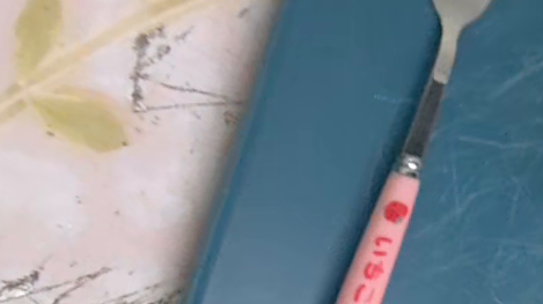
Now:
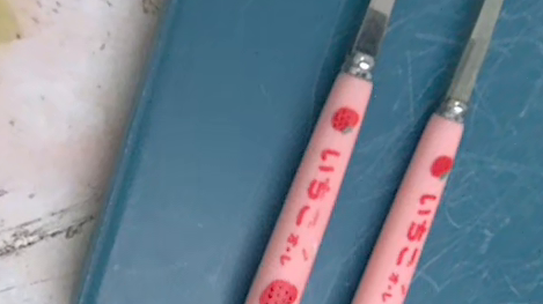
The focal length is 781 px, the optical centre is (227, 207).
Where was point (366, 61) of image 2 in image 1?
[414, 162]
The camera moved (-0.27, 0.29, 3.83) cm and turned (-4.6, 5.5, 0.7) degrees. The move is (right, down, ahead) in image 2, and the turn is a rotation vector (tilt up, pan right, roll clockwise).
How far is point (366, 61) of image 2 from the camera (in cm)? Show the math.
In image 1: (414, 162)
Lens distortion: small, but non-square pixels can throw off triangulation
Depth by eye ≈ 21.1 cm
